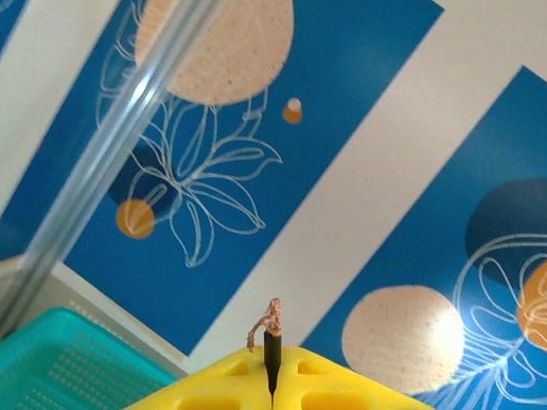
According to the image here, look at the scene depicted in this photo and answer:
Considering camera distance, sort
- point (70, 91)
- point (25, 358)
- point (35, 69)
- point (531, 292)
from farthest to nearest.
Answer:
point (531, 292), point (25, 358), point (70, 91), point (35, 69)

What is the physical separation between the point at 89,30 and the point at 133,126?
17.5 centimetres

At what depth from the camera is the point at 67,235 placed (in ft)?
2.076

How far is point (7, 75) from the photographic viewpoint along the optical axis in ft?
1.236

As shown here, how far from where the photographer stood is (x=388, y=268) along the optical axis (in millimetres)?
590

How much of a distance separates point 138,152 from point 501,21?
1.711 ft

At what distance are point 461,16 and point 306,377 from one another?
0.591m

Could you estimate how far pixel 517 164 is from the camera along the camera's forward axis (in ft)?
1.819

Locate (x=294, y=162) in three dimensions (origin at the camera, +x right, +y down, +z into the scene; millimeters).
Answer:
(29, -59, 589)

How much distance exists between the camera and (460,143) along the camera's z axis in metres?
0.560

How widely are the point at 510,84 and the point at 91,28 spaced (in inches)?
20.13

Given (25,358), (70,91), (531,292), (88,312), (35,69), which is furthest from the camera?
(88,312)

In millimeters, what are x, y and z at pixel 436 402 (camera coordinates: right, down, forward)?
(240, 290, 605)

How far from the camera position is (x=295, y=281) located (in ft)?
1.997

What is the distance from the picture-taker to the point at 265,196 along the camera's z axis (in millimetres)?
600

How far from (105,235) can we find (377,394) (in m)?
0.631

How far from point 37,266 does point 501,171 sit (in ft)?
2.249

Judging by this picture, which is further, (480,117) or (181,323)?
(181,323)

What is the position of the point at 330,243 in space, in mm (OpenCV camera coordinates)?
(81, 55, 596)

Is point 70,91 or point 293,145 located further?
point 293,145

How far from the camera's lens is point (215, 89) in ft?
1.937

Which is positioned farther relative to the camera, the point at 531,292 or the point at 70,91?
the point at 531,292

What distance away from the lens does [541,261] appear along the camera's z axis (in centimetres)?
56.4
